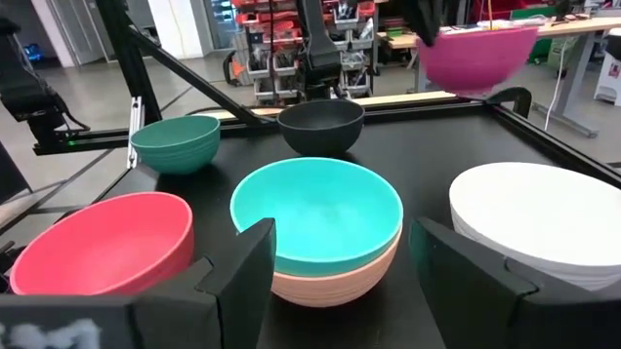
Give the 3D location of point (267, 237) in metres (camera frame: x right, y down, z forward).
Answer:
(-0.012, 0.018, 0.090)

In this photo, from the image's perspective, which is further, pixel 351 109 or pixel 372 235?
pixel 351 109

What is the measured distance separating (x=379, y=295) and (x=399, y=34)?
211.5 centimetres

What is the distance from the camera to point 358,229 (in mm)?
290

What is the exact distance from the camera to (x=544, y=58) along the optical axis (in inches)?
126.69

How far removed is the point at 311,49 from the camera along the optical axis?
23.73 inches

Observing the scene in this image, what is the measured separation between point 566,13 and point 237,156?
2547 mm

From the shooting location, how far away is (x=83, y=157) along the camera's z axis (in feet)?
8.14

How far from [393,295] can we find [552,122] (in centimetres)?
263.7

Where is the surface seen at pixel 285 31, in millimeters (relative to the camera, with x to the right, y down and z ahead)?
(-144, -831, 1835)

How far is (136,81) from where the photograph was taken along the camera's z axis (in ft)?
1.97

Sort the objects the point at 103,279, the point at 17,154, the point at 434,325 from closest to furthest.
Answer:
the point at 434,325
the point at 103,279
the point at 17,154

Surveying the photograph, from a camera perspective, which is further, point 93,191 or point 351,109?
point 93,191

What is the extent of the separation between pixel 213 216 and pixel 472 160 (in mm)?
387

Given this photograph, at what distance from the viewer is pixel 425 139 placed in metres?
0.55

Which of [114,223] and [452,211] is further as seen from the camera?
[114,223]

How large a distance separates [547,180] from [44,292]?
48.1 cm

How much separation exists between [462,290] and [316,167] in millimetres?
256

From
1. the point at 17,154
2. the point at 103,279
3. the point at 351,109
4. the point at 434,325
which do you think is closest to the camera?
the point at 434,325

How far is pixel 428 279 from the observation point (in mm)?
92

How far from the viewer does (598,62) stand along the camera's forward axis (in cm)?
290.3

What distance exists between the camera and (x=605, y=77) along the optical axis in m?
2.42

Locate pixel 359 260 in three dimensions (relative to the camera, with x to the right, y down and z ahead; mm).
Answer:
(32, 56, 205)
